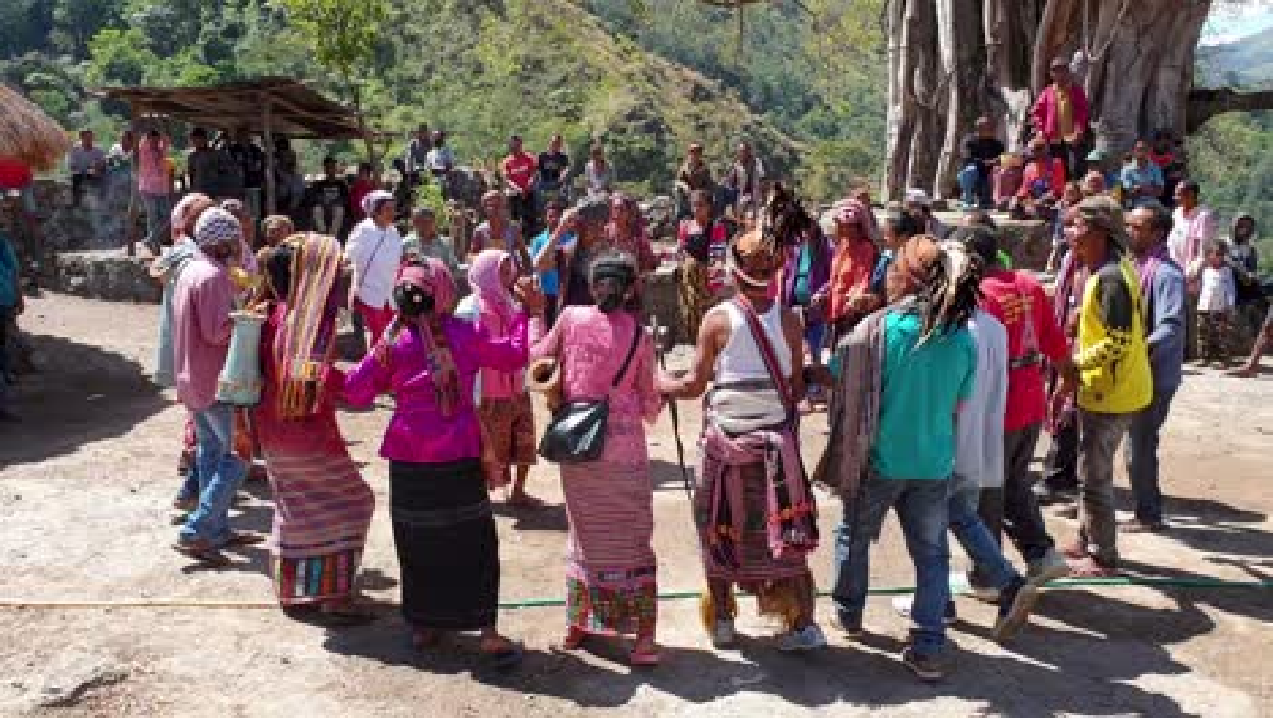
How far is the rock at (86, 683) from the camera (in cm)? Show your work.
Edges: (38, 706), (123, 665)
Actual size: about 34.8 cm
Size in pixels = sqrt((123 - 38)^2 + (706 - 665)^2) = 94 px
Focal length: about 1170 px
Depth = focal length * actual size / size in pixels = 1170 * 34.8 / 94 = 433.1 cm
